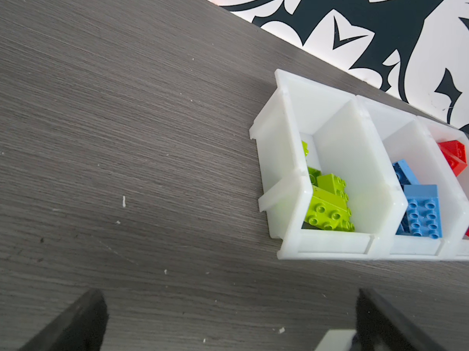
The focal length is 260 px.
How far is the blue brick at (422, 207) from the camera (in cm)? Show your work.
Physical span ≈ 6.1 cm
Endpoints: (422, 185), (422, 236)
Span in the image = 236 − 185 = 51 px
Distance = focal length × physical span ÷ span in the image = 260 × 6.1 ÷ 51 = 31.1 cm
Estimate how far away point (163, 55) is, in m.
0.35
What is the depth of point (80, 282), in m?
0.19
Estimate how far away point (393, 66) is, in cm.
57.7
